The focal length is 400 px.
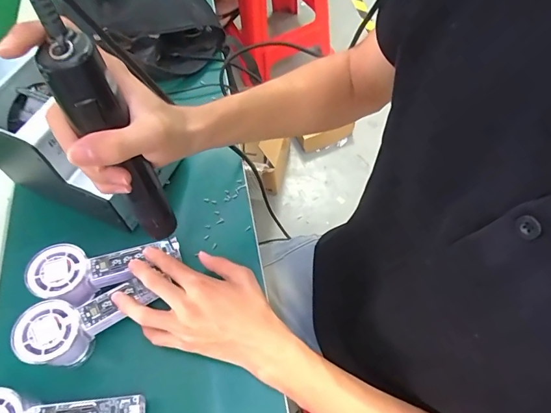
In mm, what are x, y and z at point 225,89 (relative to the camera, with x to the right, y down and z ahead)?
(-76, -176, 598)

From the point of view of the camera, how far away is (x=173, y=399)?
1.342 ft

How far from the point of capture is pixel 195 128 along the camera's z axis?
0.324 metres

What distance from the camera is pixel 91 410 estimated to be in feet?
1.178

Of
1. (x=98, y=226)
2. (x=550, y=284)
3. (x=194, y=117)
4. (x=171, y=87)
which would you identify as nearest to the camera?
(x=550, y=284)

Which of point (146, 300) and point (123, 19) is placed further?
point (123, 19)

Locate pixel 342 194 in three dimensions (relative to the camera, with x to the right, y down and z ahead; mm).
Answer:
(226, -41, 1366)

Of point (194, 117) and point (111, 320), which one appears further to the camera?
point (111, 320)

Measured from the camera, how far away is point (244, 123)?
36.3 centimetres

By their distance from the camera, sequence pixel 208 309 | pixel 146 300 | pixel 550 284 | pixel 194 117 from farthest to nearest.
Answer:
1. pixel 146 300
2. pixel 208 309
3. pixel 194 117
4. pixel 550 284

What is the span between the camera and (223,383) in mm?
426

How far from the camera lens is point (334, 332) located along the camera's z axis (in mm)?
457

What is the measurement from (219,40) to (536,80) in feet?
1.682

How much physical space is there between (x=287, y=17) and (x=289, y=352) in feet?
5.818

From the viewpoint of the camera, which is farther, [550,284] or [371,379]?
[371,379]

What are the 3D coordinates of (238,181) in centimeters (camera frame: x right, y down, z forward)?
(-4.8, -3.2, 51.6)

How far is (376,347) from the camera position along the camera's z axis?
15.24 inches

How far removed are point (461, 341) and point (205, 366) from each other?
27.1 cm

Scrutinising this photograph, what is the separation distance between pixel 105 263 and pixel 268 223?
857 millimetres

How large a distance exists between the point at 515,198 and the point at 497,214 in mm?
14

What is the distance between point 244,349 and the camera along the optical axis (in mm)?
378

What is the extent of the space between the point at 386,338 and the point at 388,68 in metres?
0.265

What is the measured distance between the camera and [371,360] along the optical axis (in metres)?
0.392
